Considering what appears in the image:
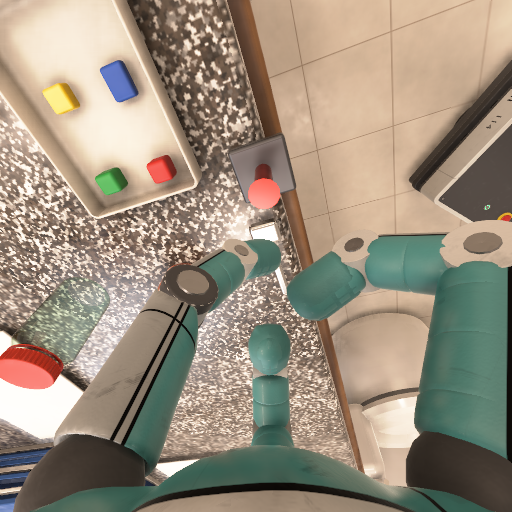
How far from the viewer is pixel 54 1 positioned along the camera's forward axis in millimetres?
212

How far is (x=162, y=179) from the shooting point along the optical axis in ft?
0.893

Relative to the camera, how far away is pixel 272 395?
12.1cm

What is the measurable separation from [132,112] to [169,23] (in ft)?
0.266

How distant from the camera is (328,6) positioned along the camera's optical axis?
0.846 metres

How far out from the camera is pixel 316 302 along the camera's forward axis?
0.087m

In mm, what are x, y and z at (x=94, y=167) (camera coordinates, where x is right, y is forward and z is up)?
(-176, 288, 96)

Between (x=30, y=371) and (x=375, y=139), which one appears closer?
(x=30, y=371)

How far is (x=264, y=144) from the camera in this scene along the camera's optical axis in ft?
0.859

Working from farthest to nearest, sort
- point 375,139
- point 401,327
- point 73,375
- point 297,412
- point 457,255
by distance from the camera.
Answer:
1. point 401,327
2. point 375,139
3. point 297,412
4. point 73,375
5. point 457,255

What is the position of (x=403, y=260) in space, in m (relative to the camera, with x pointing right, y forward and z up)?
(0.043, 0.076, -0.001)

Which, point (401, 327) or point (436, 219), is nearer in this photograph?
point (436, 219)

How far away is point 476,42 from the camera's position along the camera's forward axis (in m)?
0.893

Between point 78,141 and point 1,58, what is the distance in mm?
80

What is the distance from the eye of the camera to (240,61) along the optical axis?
0.242m

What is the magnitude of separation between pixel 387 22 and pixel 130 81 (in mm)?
1031

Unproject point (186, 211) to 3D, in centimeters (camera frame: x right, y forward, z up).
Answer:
(-8.4, 32.1, 5.4)

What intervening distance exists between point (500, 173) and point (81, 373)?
4.378 feet

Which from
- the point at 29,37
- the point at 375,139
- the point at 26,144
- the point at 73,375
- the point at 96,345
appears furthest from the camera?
the point at 375,139

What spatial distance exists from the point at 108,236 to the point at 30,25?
207 millimetres

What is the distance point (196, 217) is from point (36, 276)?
0.263 metres

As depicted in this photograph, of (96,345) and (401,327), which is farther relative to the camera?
(401,327)

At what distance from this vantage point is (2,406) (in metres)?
0.577
